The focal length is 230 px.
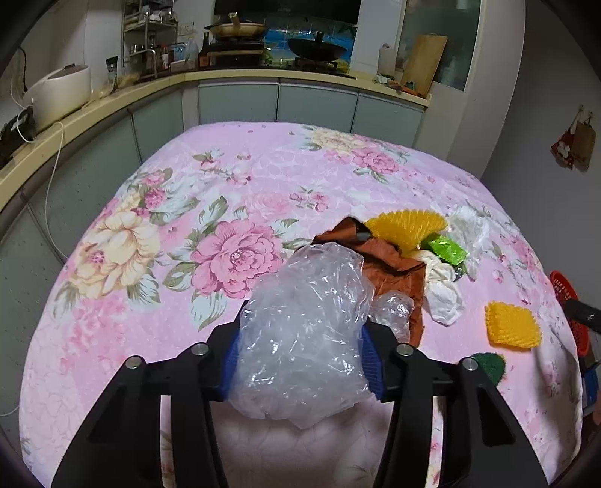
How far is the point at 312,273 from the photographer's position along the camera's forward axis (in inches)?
4.10

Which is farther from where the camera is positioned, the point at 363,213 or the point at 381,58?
the point at 381,58

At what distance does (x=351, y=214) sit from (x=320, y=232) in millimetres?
47

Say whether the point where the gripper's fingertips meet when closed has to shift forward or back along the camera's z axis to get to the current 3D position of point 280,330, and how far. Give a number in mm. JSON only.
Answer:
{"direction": "back", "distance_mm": 42}

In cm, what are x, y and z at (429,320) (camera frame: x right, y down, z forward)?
(10.3, 5.6, 15.8)

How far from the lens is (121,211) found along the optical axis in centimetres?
19.4

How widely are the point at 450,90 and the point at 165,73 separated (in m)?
1.39

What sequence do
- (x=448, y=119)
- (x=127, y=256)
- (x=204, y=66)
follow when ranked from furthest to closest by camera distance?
(x=204, y=66), (x=448, y=119), (x=127, y=256)

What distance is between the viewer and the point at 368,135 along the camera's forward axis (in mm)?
1017

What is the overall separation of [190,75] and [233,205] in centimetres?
94.9

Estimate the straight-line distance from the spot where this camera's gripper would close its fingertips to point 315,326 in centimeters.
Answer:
4.1

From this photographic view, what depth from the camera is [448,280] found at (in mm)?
160

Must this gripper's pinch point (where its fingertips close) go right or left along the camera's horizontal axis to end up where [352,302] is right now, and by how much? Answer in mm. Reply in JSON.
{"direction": "right", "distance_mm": 24}

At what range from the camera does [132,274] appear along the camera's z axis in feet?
0.50

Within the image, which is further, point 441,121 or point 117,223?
point 441,121

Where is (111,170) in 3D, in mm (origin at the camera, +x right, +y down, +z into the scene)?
(-480, -201, 419)

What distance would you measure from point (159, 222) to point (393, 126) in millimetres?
1156

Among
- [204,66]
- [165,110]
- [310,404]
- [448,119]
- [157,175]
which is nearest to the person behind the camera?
[310,404]

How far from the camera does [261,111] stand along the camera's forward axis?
892 millimetres

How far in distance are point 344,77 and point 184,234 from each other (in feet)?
3.32

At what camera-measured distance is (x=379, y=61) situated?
1.06 m

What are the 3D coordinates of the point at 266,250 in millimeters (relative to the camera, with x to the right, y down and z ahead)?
(-27, 1, 188)

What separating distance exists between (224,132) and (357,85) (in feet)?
2.74

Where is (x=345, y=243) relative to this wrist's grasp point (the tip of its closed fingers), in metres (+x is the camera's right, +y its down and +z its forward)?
(0.028, -0.038, 0.005)

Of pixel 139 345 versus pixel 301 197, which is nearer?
pixel 139 345

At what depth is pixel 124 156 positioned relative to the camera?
47.0 centimetres

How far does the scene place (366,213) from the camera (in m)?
0.24
